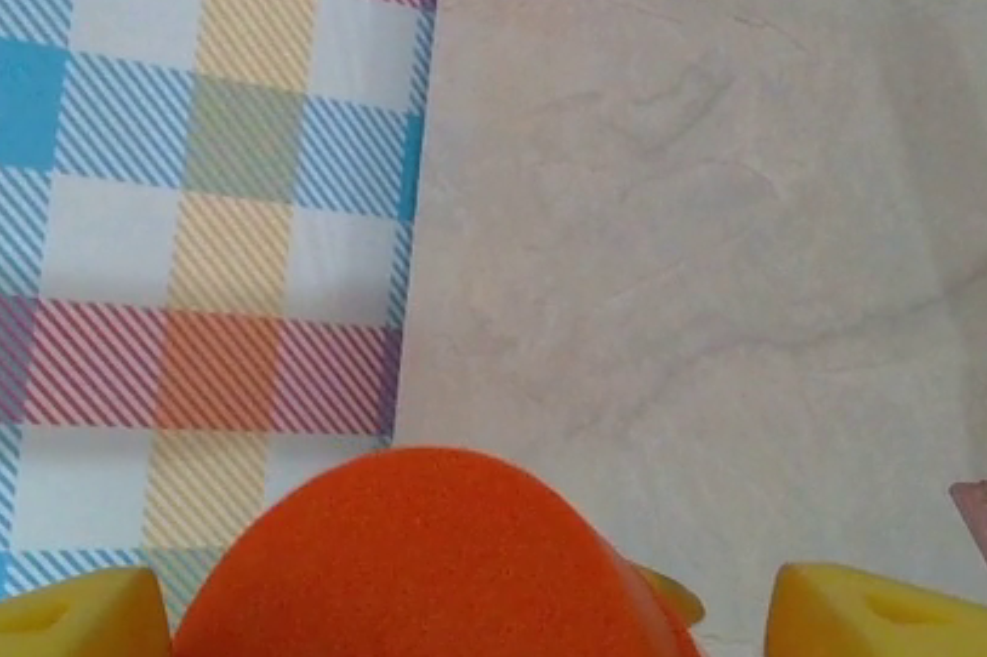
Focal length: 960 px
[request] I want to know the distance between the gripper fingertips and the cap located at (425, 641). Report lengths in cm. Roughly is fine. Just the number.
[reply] 1
